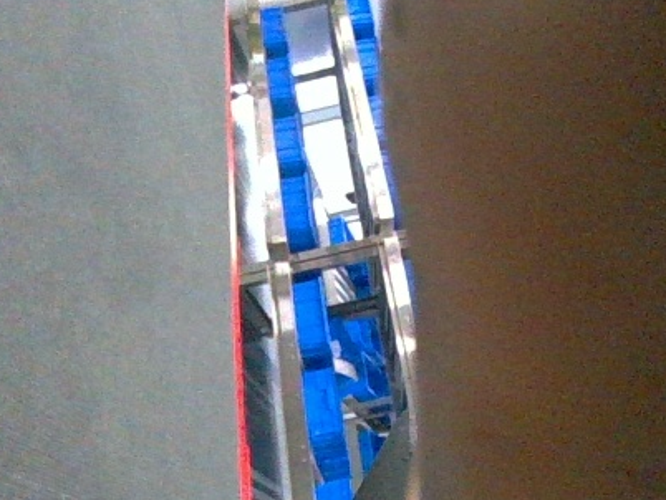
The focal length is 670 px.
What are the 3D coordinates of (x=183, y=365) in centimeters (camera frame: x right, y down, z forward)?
(-12.1, 9.4, 56.1)

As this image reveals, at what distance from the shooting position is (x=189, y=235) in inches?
25.98

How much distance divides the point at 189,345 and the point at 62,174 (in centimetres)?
19.2

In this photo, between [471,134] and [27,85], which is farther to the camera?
[27,85]

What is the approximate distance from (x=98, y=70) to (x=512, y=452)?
0.556 meters

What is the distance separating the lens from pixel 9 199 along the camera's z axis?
38.7 centimetres

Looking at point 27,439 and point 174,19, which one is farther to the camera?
point 174,19

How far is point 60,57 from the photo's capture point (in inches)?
19.41

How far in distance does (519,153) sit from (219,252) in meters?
0.702

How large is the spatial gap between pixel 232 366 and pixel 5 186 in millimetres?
340

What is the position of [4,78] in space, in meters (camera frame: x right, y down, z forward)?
(-0.189, -0.099, 0.416)

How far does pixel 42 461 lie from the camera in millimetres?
352

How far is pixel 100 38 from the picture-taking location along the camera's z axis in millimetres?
567

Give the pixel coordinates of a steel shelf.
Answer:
(370, 267)

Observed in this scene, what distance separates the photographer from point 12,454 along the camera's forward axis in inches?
13.04

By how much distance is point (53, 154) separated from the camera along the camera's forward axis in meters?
0.446

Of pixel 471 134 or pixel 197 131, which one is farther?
pixel 197 131

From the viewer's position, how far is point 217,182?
2.611ft
